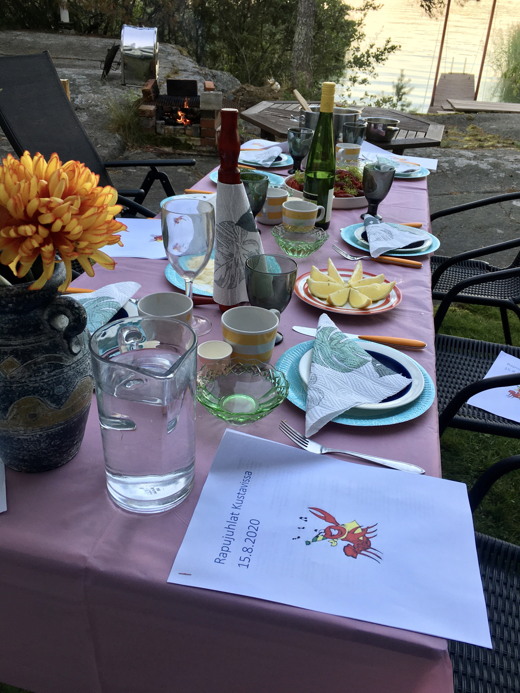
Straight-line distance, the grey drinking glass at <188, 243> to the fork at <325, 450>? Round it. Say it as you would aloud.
Thirty-eight centimetres
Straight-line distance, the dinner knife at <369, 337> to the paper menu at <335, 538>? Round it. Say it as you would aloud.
Forty-one centimetres
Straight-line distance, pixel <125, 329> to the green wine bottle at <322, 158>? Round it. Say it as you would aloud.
Ninety-three centimetres
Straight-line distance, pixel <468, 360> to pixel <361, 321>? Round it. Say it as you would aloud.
Forty-nine centimetres
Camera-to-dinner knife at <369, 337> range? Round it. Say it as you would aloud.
One hundred ten centimetres
